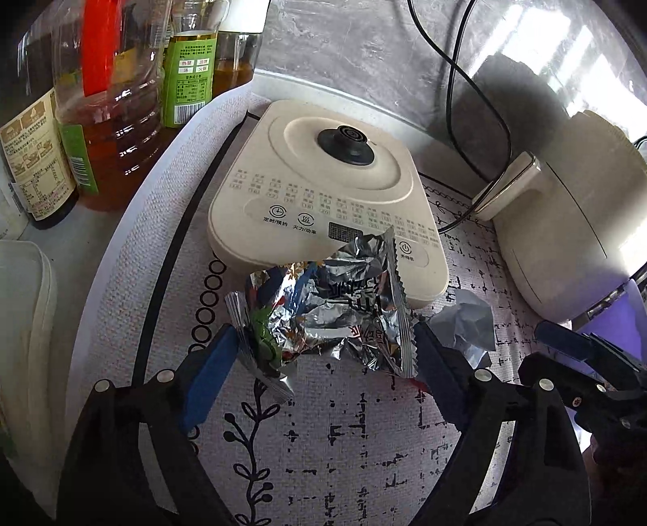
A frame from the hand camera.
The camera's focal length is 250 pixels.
Operator: Is pixel <156, 343> more distant from the camera than 7 cm?
[a] Yes
[b] No
Robot: [a]
Operator: From where this photo was taken, how far away is pixel <162, 177>?
[a] 12.6 cm
[b] 20.0 cm
[c] 7.9 cm
Robot: [a]
Operator: Can you tell if pixel <244, 168> is closer to the camera than the crumpled silver foil wrapper seen at <324, 316>?
[a] No
[b] Yes
Robot: [a]
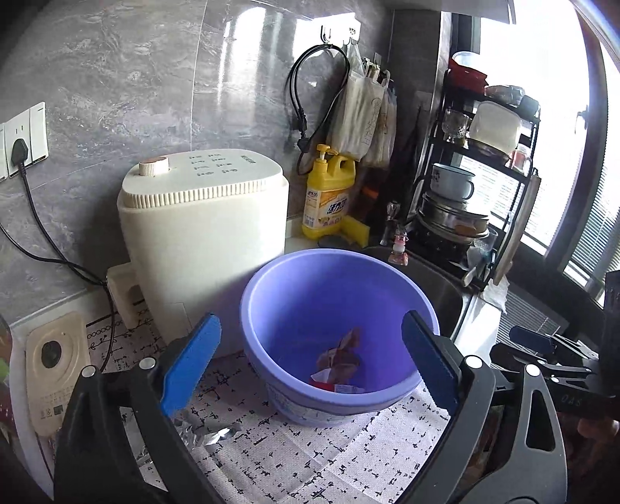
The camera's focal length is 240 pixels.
Operator: Is the purple plastic bucket seen at <333, 295> more distant from the camera than 70 cm?
[a] Yes
[b] No
Robot: [b]
Operator: From where this photo was taken, how far away is the cream appliance seen at <205, 240>?
[a] 12.0 cm
[b] 20.5 cm
Robot: [b]
Operator: Can you tell if pixel <175, 373> is closer to the camera than pixel <215, 294>?
[a] No
[b] Yes
Robot: [b]
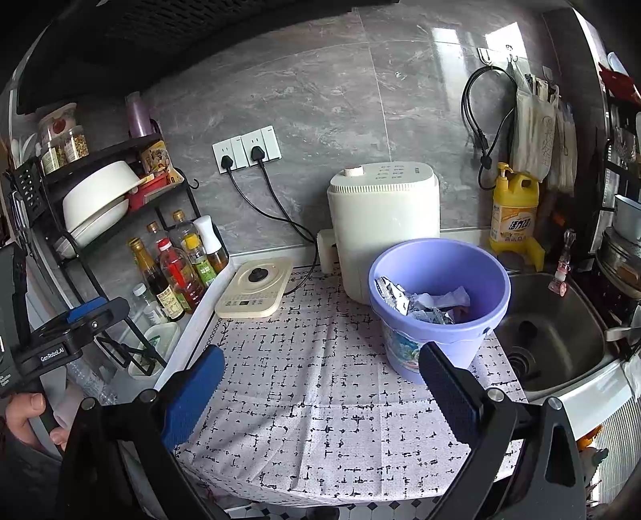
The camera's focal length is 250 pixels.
Operator: Is the cream air fryer seen at <385, 224> more distant from the camera than 20 cm?
[a] No
[b] Yes
Robot: [b]
Operator: From where this photo was taken, how far away is pixel <235, 231>?
[a] 29.8 cm
[b] 45.2 cm
[c] 68.3 cm
[d] 19.7 cm
Robot: [c]
Operator: Can you tell if the patterned cloth seen at <321, 384> is closer to the camera than the induction cooker seen at <257, 292>?
[a] No
[b] Yes
Robot: [b]
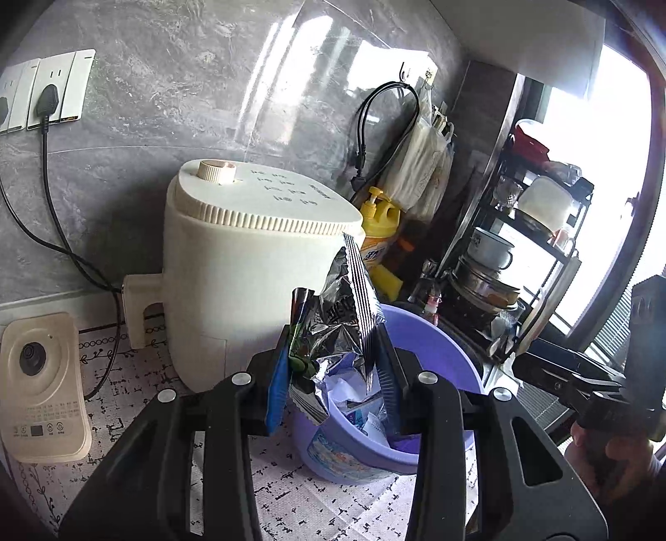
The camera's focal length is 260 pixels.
Operator: Is the purple plastic bucket seen at <441, 350> more distant from the camera than 60 cm?
[a] Yes
[b] No
Robot: [b]
Operator: From where this photo was taken, how far away is the cream round appliance seen at <250, 250>?
[a] 17.7 cm
[b] 8.9 cm
[c] 4.4 cm
Robot: [a]
Operator: Can you tell if pixel <539, 214> is closer to the camera than the crumpled silver foil snack wrapper seen at <333, 321>?
[a] No
[b] Yes
Robot: [a]
